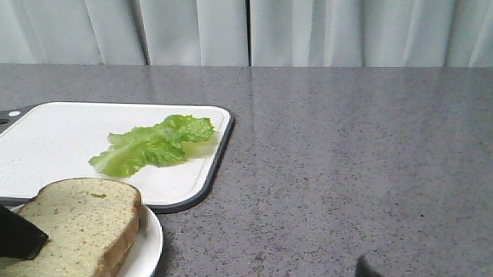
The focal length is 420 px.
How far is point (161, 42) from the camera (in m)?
0.78
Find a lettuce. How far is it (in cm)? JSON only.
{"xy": [155, 144], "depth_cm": 50.4}
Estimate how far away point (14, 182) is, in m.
0.48
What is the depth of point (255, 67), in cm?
77.6
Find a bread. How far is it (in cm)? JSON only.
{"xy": [88, 217], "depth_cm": 36.8}
